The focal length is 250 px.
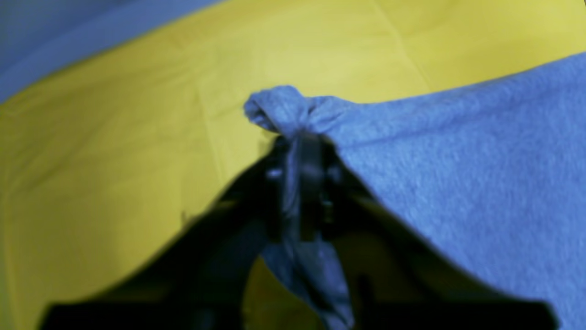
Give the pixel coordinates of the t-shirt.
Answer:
[458, 183]

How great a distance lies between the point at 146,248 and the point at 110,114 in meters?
0.180

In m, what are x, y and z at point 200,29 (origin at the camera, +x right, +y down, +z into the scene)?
(-0.127, -0.181, 0.325)

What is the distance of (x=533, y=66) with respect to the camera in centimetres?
23.3

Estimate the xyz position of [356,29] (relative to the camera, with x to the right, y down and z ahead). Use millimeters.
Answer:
(67, -157, 282)

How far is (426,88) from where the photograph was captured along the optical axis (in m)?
0.248

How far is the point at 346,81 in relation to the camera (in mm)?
266

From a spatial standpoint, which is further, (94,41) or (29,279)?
(94,41)

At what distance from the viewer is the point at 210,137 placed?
274 mm

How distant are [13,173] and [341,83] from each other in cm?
41.5

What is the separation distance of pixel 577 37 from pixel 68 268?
22.05 inches

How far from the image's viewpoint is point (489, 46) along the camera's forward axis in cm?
24.7

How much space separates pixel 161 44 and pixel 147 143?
14.2cm

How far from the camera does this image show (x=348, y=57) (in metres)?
0.273

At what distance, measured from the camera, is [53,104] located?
1.088ft

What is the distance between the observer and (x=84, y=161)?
0.961 ft

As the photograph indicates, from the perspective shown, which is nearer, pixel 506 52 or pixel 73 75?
pixel 506 52
